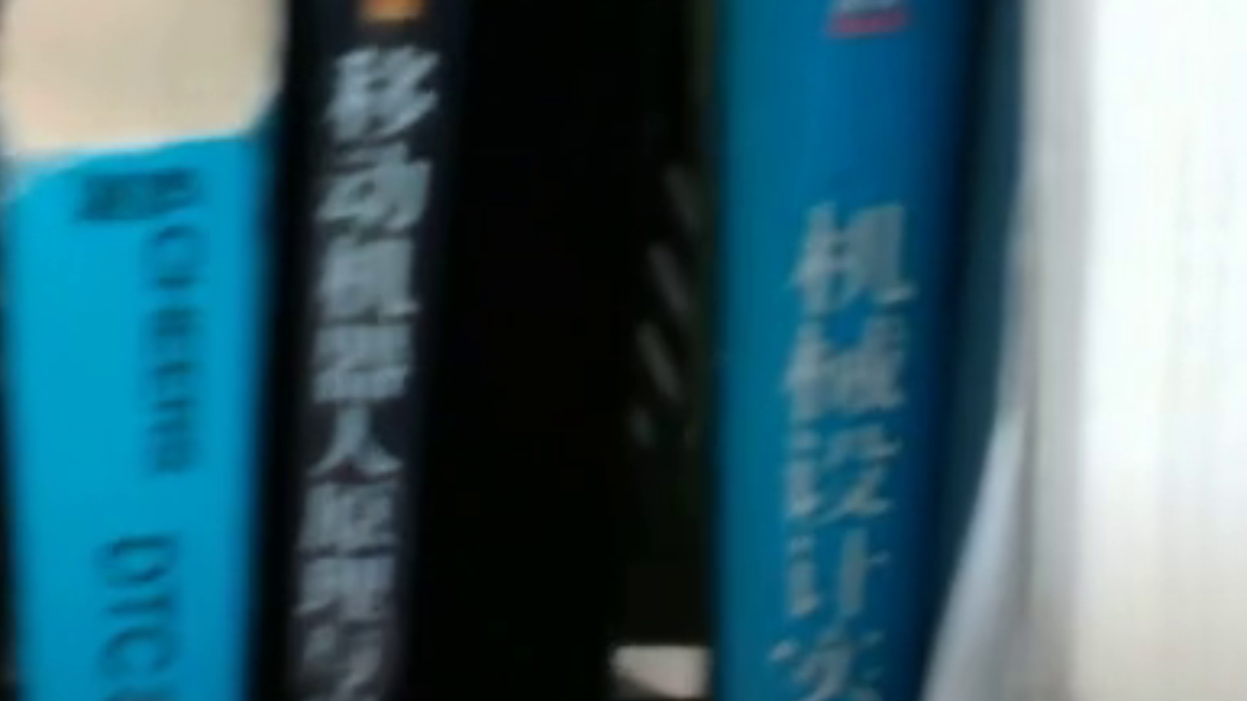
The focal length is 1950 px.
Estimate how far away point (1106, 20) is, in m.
0.120
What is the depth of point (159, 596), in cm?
17.9
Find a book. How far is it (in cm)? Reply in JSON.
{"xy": [137, 17], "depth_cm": 16.7}
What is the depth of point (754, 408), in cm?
17.5
